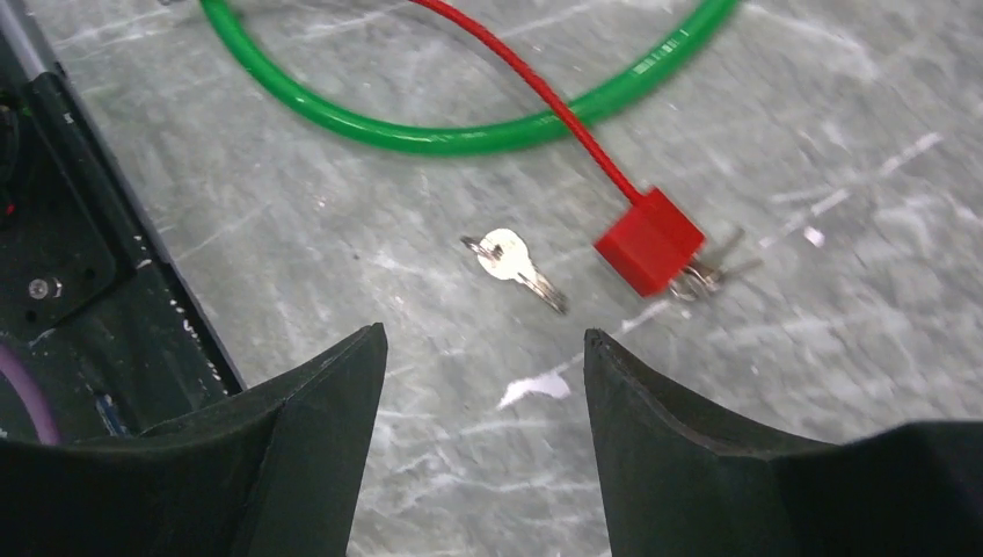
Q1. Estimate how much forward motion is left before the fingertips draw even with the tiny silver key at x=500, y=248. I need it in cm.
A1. Roughly 7.4 centimeters.

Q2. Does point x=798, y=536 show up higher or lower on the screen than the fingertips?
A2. Lower.

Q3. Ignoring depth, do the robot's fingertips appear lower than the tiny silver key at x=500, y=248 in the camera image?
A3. Yes.

